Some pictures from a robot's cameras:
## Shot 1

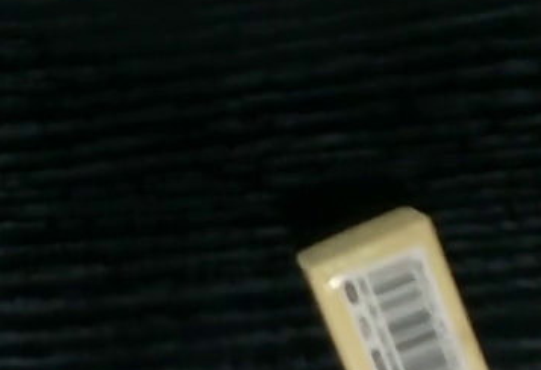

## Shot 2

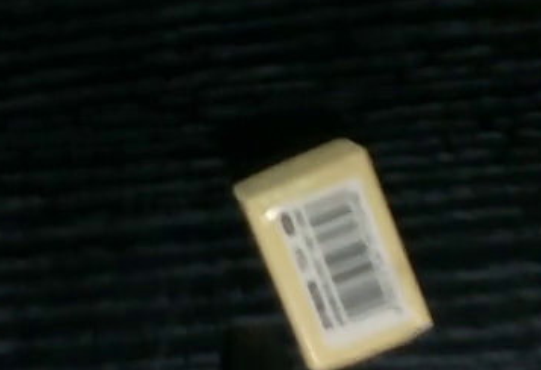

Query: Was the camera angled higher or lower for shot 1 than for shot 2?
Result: higher
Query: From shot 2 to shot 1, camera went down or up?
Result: up
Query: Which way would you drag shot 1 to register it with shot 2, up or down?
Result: up
